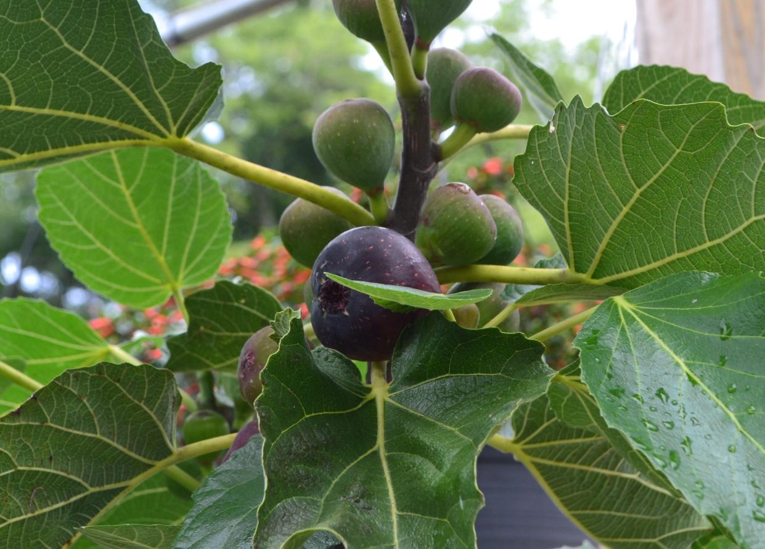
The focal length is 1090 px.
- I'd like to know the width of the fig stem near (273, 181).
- 0.7 cm
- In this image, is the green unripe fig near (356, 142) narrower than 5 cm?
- yes
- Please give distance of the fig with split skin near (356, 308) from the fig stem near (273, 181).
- 7.1 cm
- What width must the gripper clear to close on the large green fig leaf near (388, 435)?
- 9.9 cm
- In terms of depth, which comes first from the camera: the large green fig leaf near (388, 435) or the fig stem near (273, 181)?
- the large green fig leaf
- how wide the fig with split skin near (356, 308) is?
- 4.5 cm
